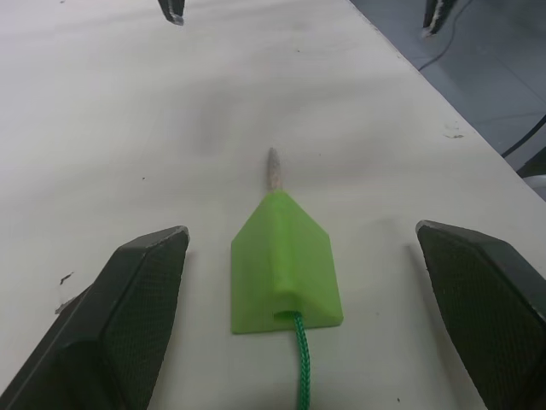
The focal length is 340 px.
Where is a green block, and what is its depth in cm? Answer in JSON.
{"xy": [283, 272], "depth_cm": 8.2}
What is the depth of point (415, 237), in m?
0.111
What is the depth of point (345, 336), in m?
0.092
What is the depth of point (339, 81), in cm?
16.8
